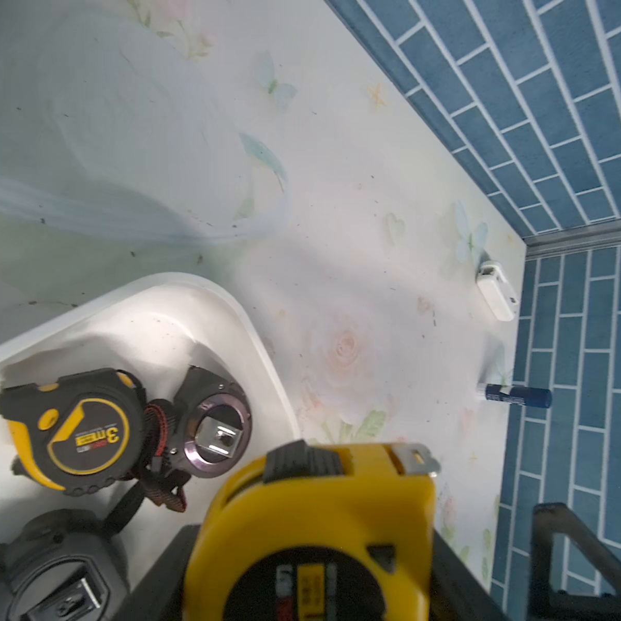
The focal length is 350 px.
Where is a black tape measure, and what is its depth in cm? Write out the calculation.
Location: (77, 419)
Edge pixels: (65, 376), (90, 492)
Size in the image = sqrt((90 - 65)**2 + (492 - 376)**2) = 119 px
Physical size ~ 6.2 cm
Depth = focal length * physical size / size in the image = 350 * 6.2 / 119 = 18.2 cm
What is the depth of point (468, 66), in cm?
41.0
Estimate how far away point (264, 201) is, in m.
0.30
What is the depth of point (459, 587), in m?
0.07
